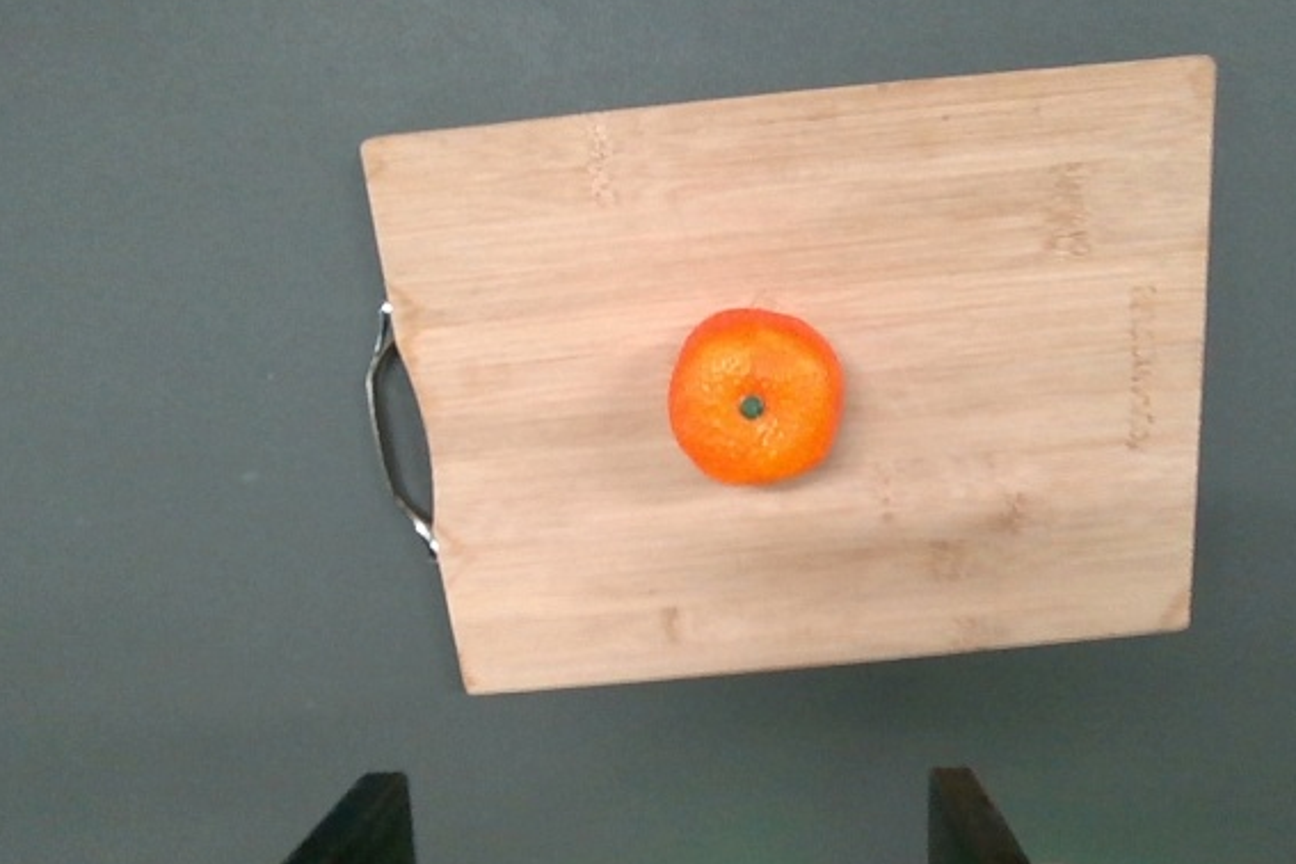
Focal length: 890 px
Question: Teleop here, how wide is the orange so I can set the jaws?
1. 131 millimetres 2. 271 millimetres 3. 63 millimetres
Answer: 3. 63 millimetres

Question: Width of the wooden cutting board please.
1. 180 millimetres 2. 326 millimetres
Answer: 2. 326 millimetres

